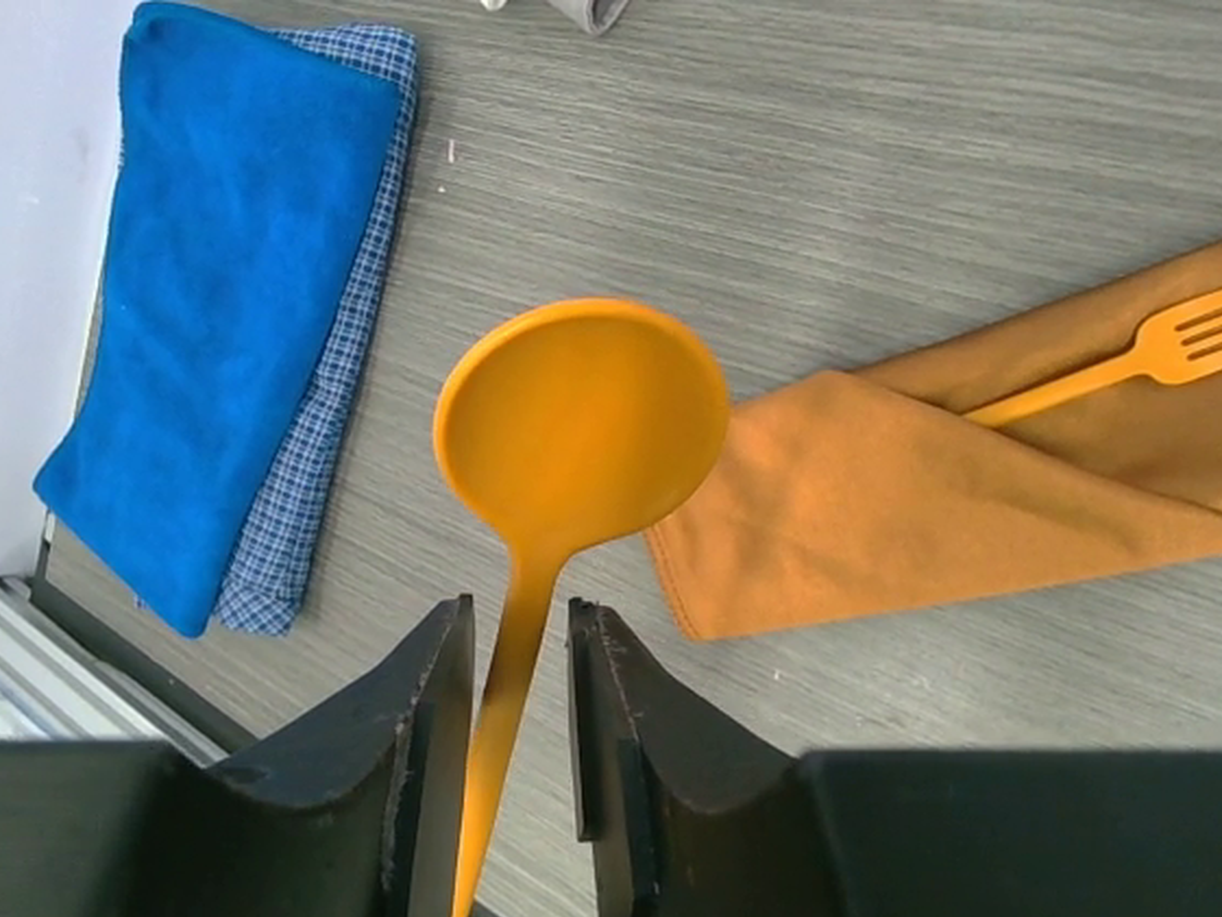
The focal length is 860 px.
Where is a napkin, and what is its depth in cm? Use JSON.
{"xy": [854, 499], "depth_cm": 29.7}
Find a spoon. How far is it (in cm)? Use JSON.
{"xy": [580, 425], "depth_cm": 12.2}
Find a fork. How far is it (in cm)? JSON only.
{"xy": [1179, 347], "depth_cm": 25.3}
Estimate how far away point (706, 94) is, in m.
0.334
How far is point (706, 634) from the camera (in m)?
0.332
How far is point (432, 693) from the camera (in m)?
0.099
